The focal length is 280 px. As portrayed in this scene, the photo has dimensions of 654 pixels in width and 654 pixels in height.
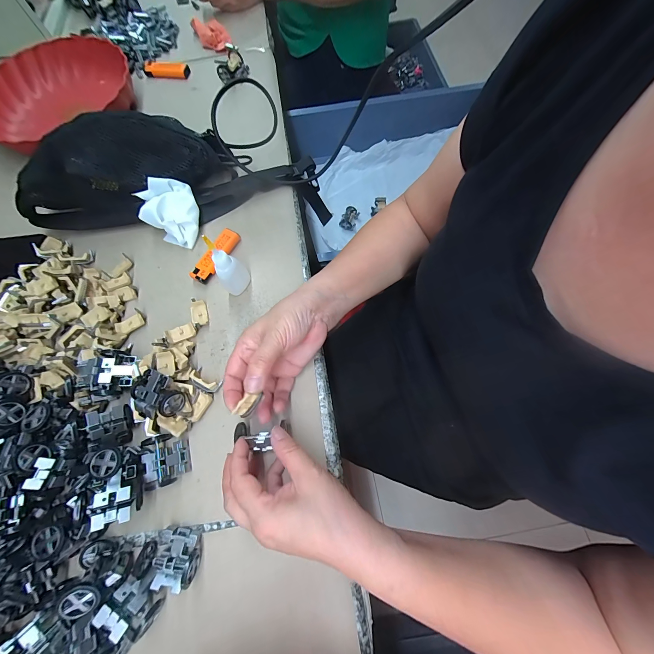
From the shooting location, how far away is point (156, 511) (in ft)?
0.914

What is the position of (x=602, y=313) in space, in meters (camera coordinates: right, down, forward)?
(0.145, -0.007, 0.146)

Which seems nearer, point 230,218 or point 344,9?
point 230,218

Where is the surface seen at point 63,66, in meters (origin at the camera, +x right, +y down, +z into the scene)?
(-0.482, -0.475, 0.506)

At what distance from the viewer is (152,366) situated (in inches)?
11.96

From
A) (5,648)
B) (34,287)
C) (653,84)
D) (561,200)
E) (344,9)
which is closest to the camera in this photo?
(653,84)

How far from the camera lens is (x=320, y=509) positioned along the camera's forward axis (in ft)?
0.664

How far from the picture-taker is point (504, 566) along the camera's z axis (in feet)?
0.703

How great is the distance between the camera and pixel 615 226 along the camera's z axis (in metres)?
0.137

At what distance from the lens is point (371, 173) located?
73.7cm

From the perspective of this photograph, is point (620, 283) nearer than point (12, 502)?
Yes

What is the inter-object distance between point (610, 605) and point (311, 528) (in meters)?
0.209

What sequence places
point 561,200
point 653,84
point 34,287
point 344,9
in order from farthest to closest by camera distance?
point 344,9 → point 34,287 → point 561,200 → point 653,84

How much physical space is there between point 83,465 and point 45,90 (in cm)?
69.2

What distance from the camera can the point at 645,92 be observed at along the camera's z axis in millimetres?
124

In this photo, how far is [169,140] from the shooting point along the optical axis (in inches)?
13.96

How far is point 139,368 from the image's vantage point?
0.295m

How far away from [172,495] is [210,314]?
0.647 ft

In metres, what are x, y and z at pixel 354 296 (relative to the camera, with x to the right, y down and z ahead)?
(0.031, -0.035, 0.316)

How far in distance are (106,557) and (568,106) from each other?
1.595 feet

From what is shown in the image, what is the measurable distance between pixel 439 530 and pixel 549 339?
2.433ft

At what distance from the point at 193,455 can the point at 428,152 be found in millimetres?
836

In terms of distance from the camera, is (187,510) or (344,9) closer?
(187,510)
